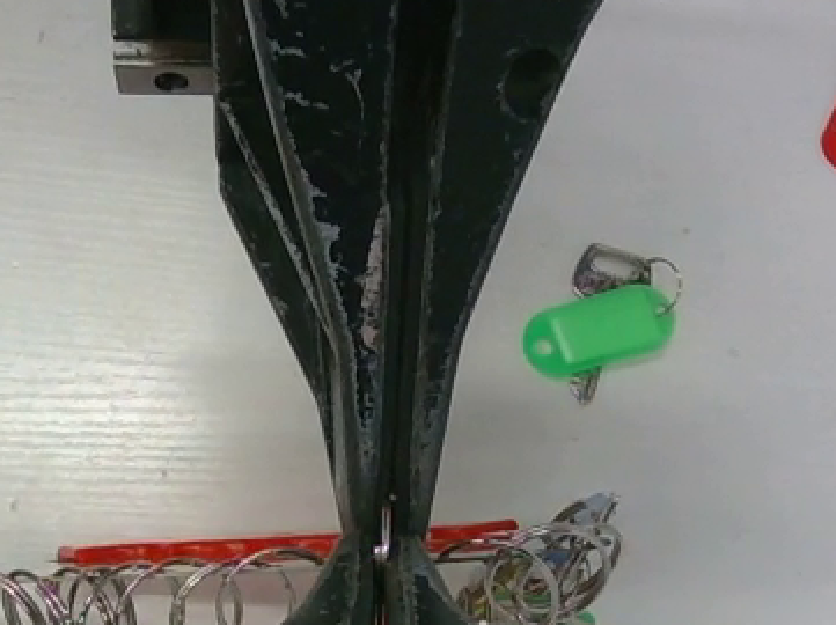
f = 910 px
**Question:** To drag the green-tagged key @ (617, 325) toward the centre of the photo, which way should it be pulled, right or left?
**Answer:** Left

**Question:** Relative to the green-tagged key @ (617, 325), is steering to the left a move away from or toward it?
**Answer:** Away from

